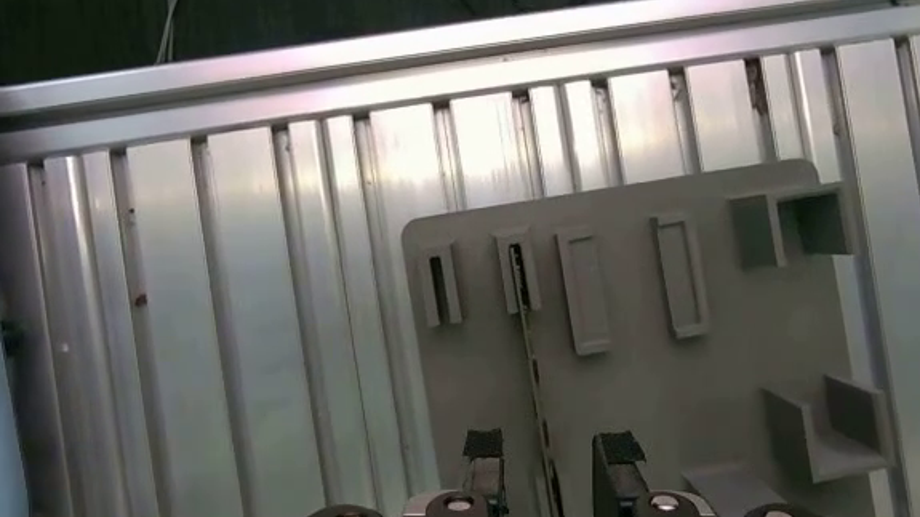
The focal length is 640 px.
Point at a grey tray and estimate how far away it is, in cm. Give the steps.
Location: (640, 400)
Endpoints: (430, 417), (845, 348)
Size in pixels = √((845 - 430)² + (417 - 348)²) = 421 px
Actual size ≈ 20.5 cm
Distance from the camera = focal length · actual size / size in pixels = 640 · 20.5 / 421 = 31.2 cm
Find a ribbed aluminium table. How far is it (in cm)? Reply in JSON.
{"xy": [242, 304], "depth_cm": 30.7}
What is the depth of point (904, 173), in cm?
32.1
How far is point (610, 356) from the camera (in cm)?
30.4
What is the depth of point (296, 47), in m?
0.311
